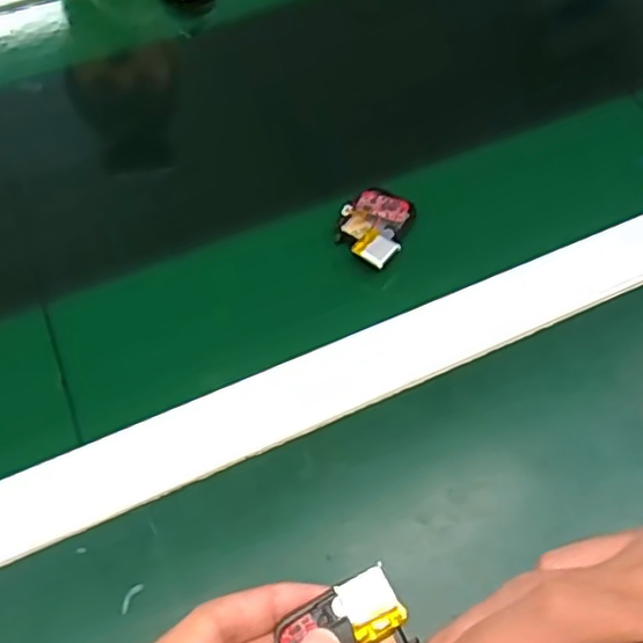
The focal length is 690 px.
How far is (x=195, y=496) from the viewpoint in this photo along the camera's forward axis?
0.326 metres

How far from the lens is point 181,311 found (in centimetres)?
68.3

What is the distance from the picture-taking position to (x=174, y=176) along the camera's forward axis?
1.143 m

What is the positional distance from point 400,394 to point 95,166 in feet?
2.630

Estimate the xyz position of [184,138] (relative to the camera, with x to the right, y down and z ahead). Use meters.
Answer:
(-0.223, -0.298, 1.135)

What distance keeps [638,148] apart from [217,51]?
2.684ft

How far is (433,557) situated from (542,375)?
0.109 m

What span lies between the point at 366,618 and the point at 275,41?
3.628ft

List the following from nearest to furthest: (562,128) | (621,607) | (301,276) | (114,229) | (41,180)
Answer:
(621,607), (562,128), (301,276), (41,180), (114,229)

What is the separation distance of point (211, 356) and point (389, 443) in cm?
38.7

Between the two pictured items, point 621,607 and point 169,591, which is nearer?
point 621,607

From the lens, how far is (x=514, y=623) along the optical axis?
0.188 meters

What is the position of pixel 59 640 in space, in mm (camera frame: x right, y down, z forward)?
(-110, 134, 291)

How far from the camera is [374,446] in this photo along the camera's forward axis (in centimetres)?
33.3

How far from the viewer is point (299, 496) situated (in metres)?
0.325

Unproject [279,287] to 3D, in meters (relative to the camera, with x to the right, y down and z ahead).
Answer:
(-0.041, -0.033, 0.679)

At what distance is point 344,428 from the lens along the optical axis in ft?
1.115

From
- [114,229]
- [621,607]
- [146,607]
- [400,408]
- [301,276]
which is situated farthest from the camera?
[114,229]

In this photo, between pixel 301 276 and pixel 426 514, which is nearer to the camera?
pixel 426 514

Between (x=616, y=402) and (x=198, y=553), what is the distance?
21.5 centimetres

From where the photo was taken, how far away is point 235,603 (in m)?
0.250

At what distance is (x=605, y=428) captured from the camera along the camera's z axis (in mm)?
333

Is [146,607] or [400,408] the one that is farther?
[400,408]
